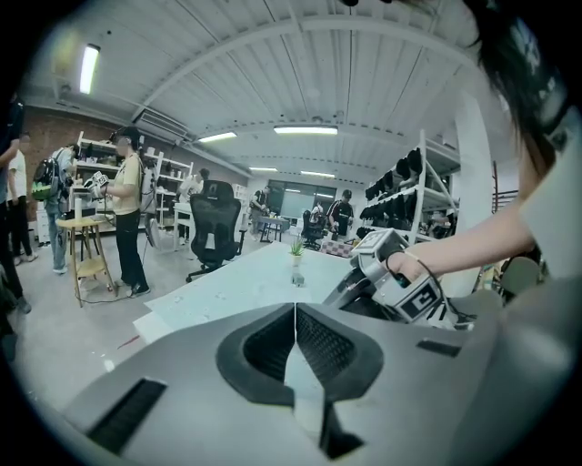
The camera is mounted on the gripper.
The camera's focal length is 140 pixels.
**Question:** If I'm looking through this camera, how far away is the spot at pixel (x=189, y=137)?
**Answer:** 3.05 m.

**Question:** The black chair at (x=215, y=224) is less than 0.62 m from camera, true? Yes or no?
**Answer:** No.

**Question:** what depth is the spot at pixel (x=230, y=235) at
**Answer:** 1.39 m.

**Question:** What is the true 3D distance from the black chair at (x=215, y=224) to the spot at pixel (x=230, y=235)?
**Answer:** 0.19 m.

**Question:** Please give distance of the spot at pixel (x=255, y=217) from the spot at pixel (x=370, y=293).
**Answer:** 3.85 m.

**Question:** Tell me the distance from the camera to the spot at pixel (x=255, y=217).
**Answer:** 3.80 m.

**Question:** Which sits closer to the camera, the spot at pixel (x=370, y=293) or the spot at pixel (x=249, y=131), in this frame?
**Answer:** The spot at pixel (x=370, y=293).

**Question:** Estimate depth: the spot at pixel (x=362, y=288).
**Answer:** 0.19 m.

